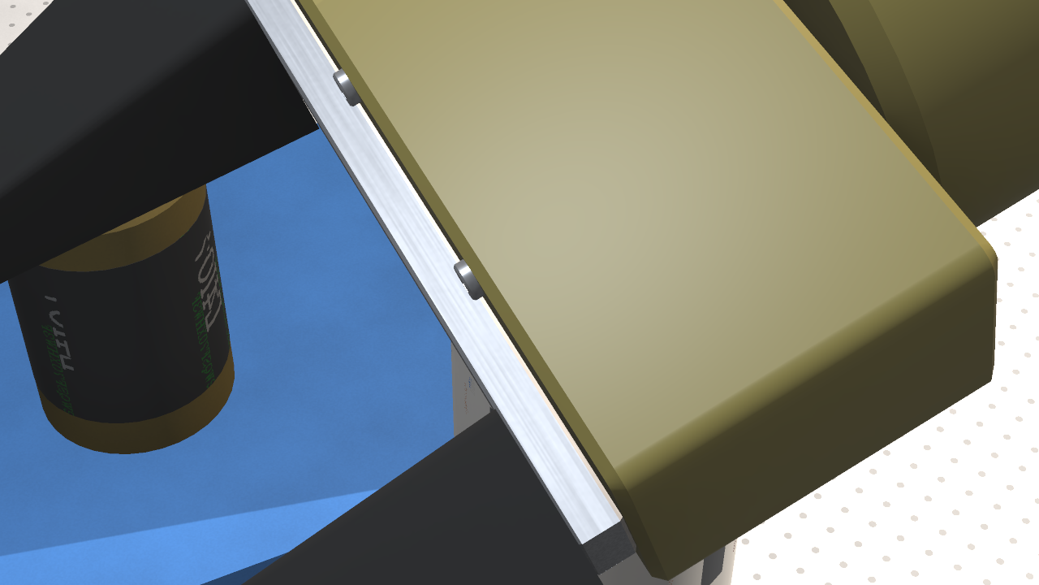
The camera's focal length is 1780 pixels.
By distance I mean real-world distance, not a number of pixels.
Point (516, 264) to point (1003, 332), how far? ~45.5 cm.
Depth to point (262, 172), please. ~67.5 cm.
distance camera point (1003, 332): ~62.6 cm.
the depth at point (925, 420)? ~21.7 cm.
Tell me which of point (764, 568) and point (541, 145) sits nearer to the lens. Point (541, 145).
